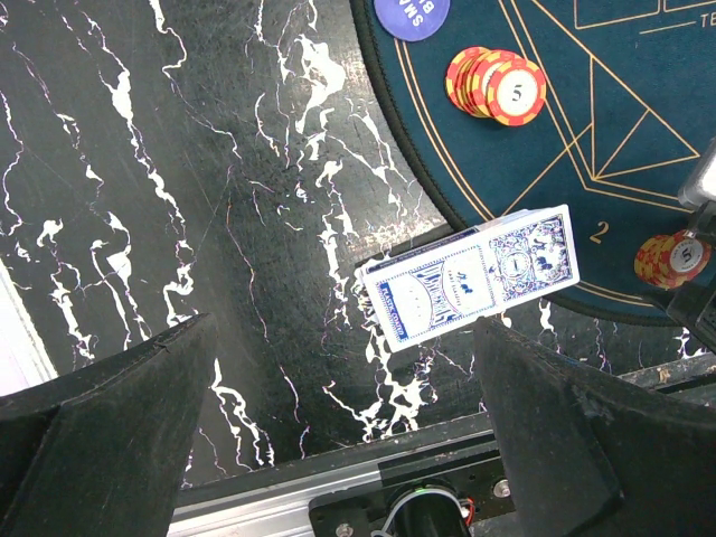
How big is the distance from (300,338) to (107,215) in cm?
15.9

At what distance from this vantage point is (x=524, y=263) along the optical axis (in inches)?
12.32

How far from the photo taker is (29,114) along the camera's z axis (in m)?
0.27

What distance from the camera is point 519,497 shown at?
0.364 ft

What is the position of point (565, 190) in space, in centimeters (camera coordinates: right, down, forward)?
(15.9, -6.0, 32.1)

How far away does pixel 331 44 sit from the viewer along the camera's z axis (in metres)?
0.28

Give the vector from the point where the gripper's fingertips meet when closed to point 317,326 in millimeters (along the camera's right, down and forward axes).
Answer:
(-23, 23, 186)

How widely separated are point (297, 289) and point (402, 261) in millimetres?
80

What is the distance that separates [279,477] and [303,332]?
138mm

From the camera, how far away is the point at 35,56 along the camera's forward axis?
0.850 ft

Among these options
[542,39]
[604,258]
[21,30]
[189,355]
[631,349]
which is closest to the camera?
[189,355]

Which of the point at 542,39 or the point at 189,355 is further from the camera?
the point at 542,39

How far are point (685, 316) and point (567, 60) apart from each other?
18.0 cm

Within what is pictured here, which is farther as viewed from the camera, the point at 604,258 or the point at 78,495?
the point at 604,258

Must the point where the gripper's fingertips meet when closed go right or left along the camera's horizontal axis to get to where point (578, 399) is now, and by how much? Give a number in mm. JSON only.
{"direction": "right", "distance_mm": 46}

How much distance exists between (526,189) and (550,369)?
0.25m

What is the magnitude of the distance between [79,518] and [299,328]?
259 millimetres

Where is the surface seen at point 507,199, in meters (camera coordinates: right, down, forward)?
(0.115, -0.053, 0.318)

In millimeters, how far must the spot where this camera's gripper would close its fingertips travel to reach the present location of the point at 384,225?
178

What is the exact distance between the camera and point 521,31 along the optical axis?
0.28m

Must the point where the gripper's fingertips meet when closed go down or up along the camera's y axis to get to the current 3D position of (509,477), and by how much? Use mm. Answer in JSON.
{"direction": "down", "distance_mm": 38}

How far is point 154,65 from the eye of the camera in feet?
0.88

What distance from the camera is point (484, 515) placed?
0.41 metres

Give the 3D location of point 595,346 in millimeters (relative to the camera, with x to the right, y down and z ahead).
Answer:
(211, 64, 373)

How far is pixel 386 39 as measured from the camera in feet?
0.91

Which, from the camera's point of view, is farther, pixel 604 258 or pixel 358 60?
pixel 604 258

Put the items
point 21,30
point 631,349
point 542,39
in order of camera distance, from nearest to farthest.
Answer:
1. point 21,30
2. point 542,39
3. point 631,349
